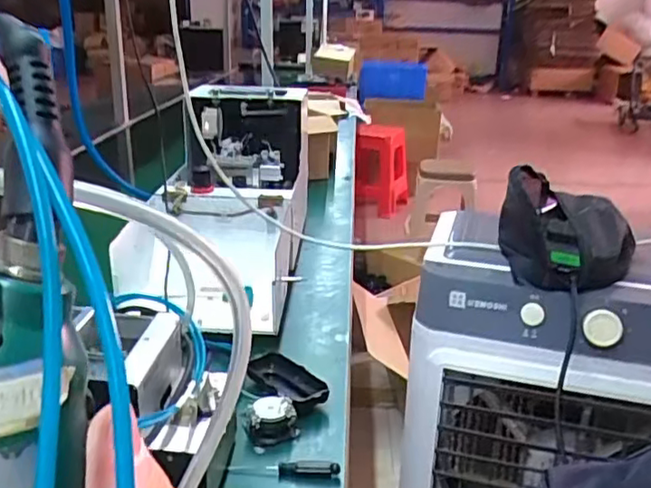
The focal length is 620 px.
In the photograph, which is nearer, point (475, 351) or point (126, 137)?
point (475, 351)

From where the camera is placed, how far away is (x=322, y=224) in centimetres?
139.2

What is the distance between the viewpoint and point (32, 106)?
0.16 metres

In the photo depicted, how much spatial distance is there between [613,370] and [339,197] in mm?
942

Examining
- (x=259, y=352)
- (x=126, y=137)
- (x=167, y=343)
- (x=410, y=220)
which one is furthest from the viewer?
(x=410, y=220)

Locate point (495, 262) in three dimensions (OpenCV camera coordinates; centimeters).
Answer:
(21.1, 2.2, 77.2)

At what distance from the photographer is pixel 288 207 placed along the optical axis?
982 millimetres

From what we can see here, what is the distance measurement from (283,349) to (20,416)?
63.7cm

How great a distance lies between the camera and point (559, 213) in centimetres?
78.7

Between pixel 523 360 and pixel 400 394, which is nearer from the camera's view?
pixel 523 360

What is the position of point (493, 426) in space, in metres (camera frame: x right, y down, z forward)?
(0.205, 0.222, 0.757)

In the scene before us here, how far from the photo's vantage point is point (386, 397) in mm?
1909

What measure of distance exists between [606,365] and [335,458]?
312mm

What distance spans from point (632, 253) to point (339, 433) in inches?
16.31

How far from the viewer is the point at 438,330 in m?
0.73

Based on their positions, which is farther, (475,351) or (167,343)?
(475,351)

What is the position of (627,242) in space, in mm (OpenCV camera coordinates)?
(369, -2, 762)

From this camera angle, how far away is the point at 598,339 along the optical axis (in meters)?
0.67

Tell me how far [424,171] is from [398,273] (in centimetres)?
54.2

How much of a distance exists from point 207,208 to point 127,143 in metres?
1.05

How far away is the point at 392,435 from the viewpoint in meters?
1.66

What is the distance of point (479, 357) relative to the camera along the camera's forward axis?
72.2cm

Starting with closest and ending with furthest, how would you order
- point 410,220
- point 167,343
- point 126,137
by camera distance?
point 167,343
point 126,137
point 410,220
